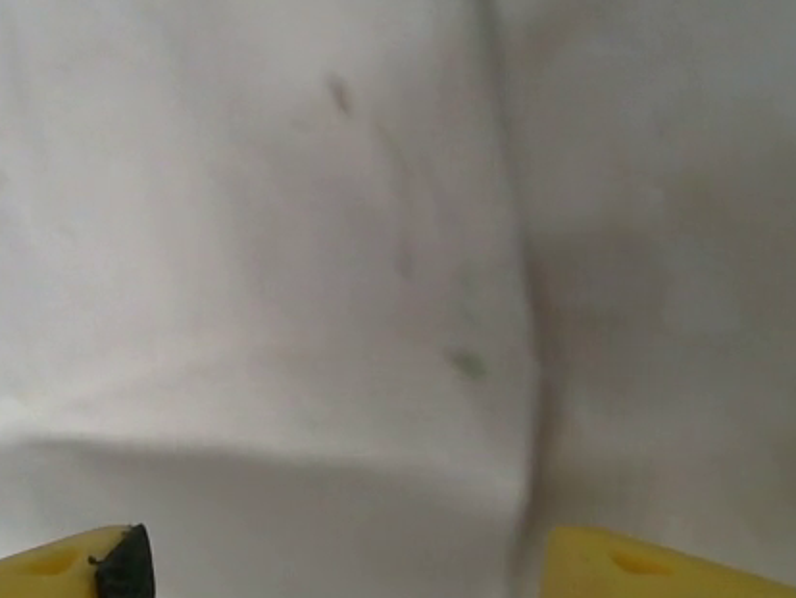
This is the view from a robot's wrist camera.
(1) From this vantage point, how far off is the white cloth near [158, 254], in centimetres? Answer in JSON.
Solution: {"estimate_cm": 18}
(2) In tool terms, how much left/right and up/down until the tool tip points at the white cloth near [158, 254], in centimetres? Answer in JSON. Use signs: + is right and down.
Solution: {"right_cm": -4, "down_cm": 0}
